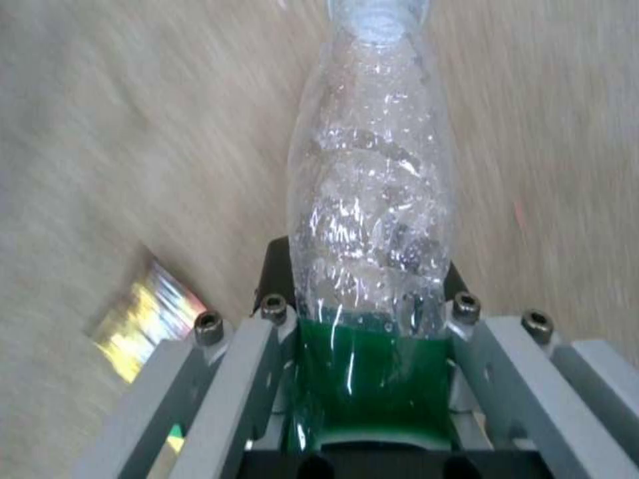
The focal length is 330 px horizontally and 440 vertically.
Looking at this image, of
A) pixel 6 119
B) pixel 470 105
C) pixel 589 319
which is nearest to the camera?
pixel 589 319

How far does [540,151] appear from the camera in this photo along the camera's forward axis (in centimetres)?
26.5

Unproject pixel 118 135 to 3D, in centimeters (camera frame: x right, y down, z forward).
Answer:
(-20.2, -7.9, 32.3)

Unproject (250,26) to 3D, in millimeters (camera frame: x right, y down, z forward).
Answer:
(-71, -162, 327)

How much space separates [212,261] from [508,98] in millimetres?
278

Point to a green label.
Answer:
[370,381]

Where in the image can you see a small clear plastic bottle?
[372, 193]

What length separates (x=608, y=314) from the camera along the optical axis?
238mm

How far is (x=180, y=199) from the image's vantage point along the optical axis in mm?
303

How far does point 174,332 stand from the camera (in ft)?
0.914

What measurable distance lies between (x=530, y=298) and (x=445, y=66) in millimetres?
164

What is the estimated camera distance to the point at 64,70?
32.2 cm

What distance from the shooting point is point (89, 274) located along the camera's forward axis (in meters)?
0.302

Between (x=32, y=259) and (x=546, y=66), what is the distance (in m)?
0.492

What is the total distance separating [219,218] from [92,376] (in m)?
0.152

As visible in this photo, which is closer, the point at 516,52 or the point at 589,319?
the point at 589,319

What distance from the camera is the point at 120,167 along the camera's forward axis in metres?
0.317

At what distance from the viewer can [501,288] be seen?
0.252 m

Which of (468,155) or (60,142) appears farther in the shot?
(60,142)
